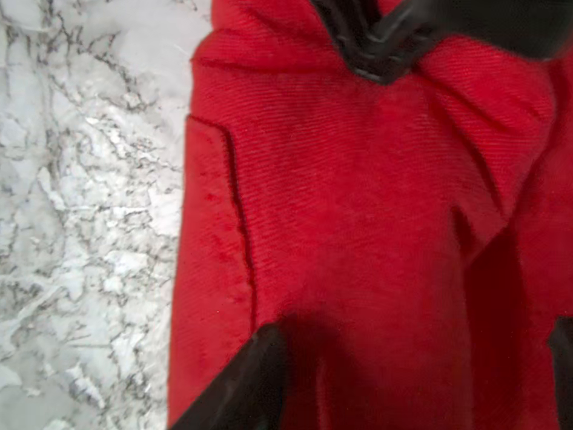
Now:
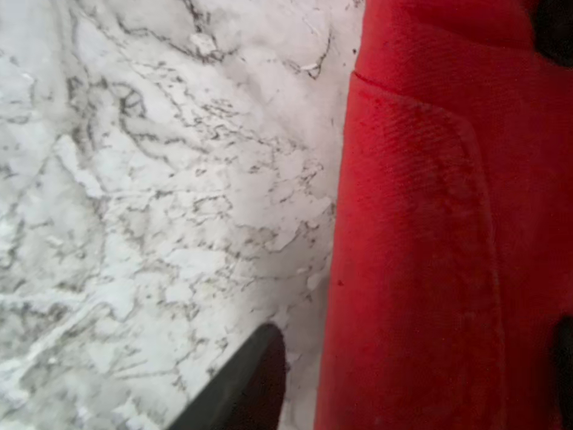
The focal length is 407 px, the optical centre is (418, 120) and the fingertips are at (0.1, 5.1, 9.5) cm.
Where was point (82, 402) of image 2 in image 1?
[47, 360]
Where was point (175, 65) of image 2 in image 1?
[113, 116]
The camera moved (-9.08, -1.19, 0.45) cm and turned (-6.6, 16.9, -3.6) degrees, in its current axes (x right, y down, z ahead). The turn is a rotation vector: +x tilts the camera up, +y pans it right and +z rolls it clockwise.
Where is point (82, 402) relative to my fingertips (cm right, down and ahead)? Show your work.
Same point in image 1: (47, 360)
Lens distortion: small
Corrected for the turn = (47, 360) rotated by (6.6, -16.9, 3.6) degrees = (-240, 350)
Disparity in x = -240 − 82 = -322 px
Pixels from centre = -240 − 418 = -658 px
Depth = (focal length × move right − pixels from centre × move ahead) / disparity = (407 × (-9.08) − (-658) × 0.45) / (-322) = (-3695.56 − (-296.1)) / (-322) = -3399.46 / (-322) = 10.6 cm
Right of the camera ≈ -8.8 cm
Down from the camera ≈ 6.9 cm
From the fingertips = (right, down, depth) − fingertips = (-8.8, 6.9, 10.6) − (0.1, 5.1, 9.5) = (-8.9, 1.8, 1.1) cm
Between the fingers? no
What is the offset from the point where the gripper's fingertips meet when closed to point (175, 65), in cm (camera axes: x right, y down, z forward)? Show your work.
Same point in image 1: (113, 116)
Lens distortion: small
Corrected for the turn = (113, 116) rotated by (6.6, -16.9, 3.6) degrees = (-141, 27)
Disparity in x = -141 − 175 = -316 px
Pixels from centre = -141 − 418 = -559 px
Depth = (focal length × move right − pixels from centre × move ahead) / disparity = (407 × (-9.08) − (-559) × 0.45) / (-316) = (-3695.56 − (-251.55)) / (-316) = -3444.01 / (-316) = 10.9 cm
Right of the camera = (x − centre x) × depth / focal length = (175 − 418) × 10.9 / 407 = -6.5 cm
Down from the camera = (y − centre y) × depth / focal length = (65 − 120) × 10.9 / 407 = -1.5 cm
From the fingertips = (right, down, depth) − fingertips = (-6.5, -1.5, 10.9) − (0.1, 5.1, 9.5) = (-6.6, -6.6, 1.4) cm
Between the fingers? no
